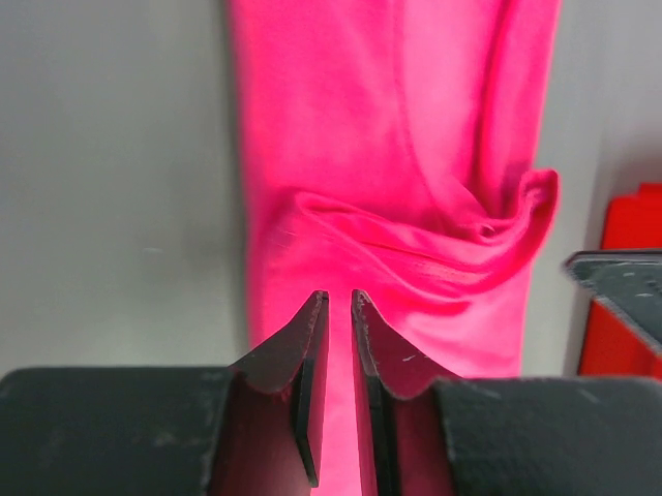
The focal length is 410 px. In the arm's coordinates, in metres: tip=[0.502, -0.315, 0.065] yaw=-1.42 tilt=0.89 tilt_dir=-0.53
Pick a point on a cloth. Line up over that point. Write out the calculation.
Cloth: pixel (389, 113)
Going straight down, the gripper lands at: (296, 281)
Offset right in the picture ≈ 0.046 m
Offset up in the picture ≈ 0.070 m
Picture right, in the arm's axes = (cos(yaw), sin(yaw)) = (cos(-1.42), sin(-1.42)) = (0.150, -0.989)
Picture up, in the arm's axes = (-sin(yaw), cos(yaw)) = (0.989, 0.150)
Move = offset right × picture right + offset up × picture up = 0.046 × (0.150, -0.989) + 0.070 × (0.989, 0.150) = (0.076, -0.035) m
Target = tip + move = (0.502, -0.315) + (0.076, -0.035) = (0.578, -0.350) m
Length of the move = √(0.076² + (-0.035)²) = 0.084 m
Lined up before the move (within 0.02 m)? 0.084 ≥ 0.02, so no
